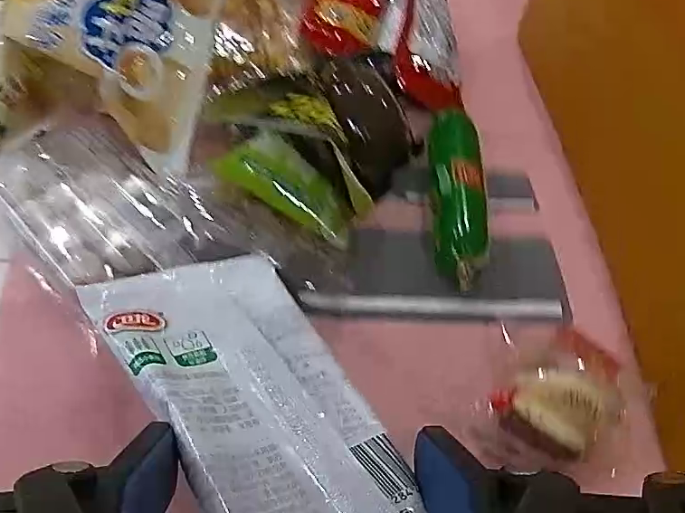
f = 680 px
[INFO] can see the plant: 0
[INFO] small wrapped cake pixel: (559, 404)
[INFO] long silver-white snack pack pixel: (252, 409)
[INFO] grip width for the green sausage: 2 centimetres
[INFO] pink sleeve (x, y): no pink sleeve in this image
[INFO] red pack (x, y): (374, 11)
